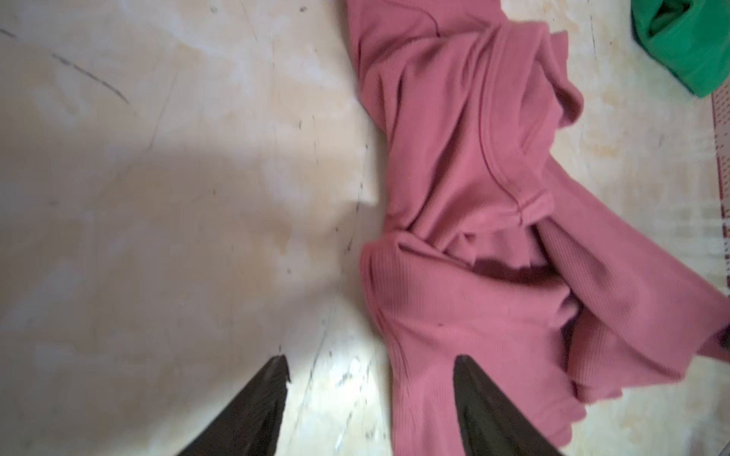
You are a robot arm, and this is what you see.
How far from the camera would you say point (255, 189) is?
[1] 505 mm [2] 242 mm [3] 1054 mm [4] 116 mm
4
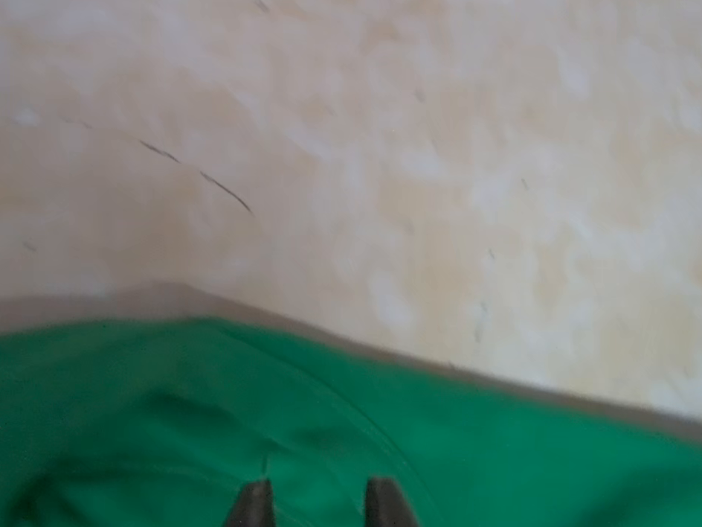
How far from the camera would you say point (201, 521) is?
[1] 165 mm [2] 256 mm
1
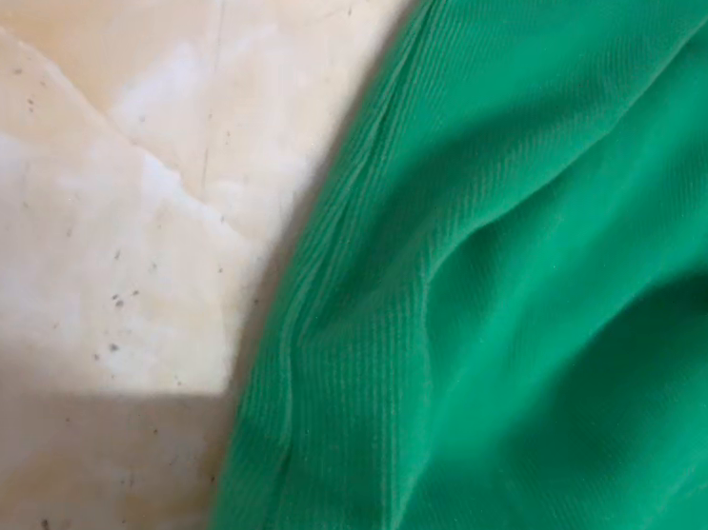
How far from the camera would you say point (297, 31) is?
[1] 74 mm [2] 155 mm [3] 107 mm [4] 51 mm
2
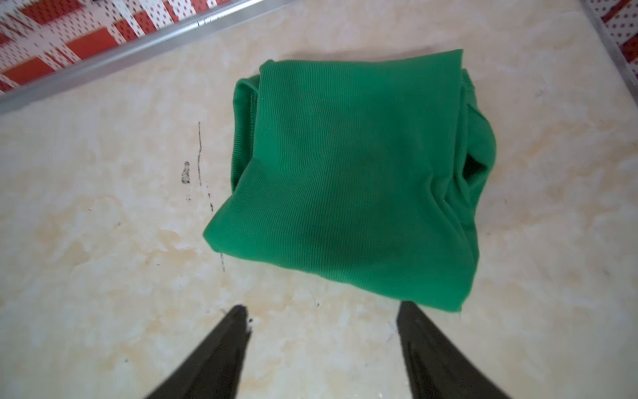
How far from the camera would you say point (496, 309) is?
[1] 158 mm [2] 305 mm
1
